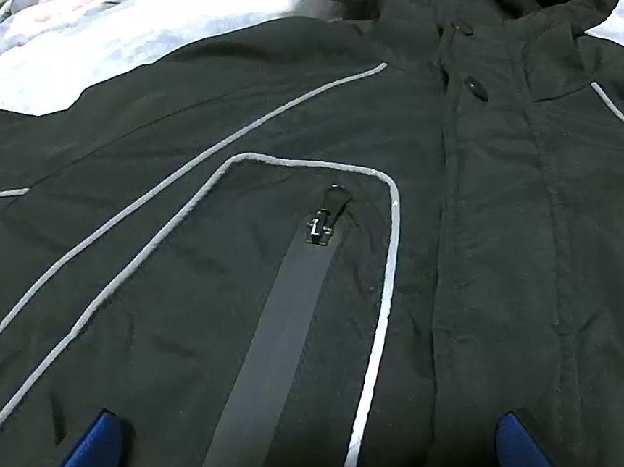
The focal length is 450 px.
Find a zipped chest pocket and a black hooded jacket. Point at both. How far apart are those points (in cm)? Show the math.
Zipped chest pocket: pixel (269, 368), depth ≈ 11.5 cm
Black hooded jacket: pixel (494, 266), depth ≈ 12.6 cm
Offset in the image plane ≈ 7.2 cm
Depth offset = 12.6 − 11.5 = 1.1 cm
Distance = √(offset in the image plane² + depth offset²) = √(7.2² + 1.1²) = 7.3 cm
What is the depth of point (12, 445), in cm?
10.0
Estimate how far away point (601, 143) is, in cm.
15.8
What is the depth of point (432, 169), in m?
0.159
